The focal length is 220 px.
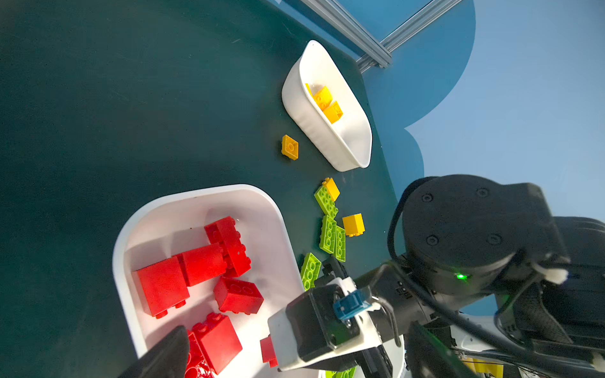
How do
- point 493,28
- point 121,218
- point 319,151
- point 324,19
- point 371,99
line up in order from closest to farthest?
point 121,218 → point 319,151 → point 324,19 → point 493,28 → point 371,99

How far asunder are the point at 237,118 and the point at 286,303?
0.253 m

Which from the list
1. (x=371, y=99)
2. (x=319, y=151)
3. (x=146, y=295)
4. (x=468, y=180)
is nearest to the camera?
(x=468, y=180)

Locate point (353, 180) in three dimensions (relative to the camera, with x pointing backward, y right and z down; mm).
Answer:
(-550, 128, -16)

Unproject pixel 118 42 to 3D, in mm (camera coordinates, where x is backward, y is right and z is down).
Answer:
(-236, -195, -145)

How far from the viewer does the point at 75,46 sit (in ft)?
0.684

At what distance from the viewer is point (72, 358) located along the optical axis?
0.150 meters

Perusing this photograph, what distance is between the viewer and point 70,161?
0.599ft

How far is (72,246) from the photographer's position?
168mm

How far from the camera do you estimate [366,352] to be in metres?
0.167

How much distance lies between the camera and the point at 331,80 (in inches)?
19.68

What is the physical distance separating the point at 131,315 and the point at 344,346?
141mm

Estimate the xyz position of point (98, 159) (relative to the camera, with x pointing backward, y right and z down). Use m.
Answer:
(-0.196, -0.187, -0.025)

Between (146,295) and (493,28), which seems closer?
(146,295)

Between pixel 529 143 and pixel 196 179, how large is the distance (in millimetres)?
820

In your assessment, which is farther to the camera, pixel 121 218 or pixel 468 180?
pixel 121 218

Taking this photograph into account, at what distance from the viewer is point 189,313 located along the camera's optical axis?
0.212m

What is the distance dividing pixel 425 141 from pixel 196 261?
30.21 inches

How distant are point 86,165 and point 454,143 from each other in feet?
2.762

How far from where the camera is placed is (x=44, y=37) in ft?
0.636

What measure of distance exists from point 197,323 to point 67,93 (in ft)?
0.764

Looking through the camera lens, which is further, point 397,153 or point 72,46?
point 397,153

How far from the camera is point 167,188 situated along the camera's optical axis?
0.763 ft
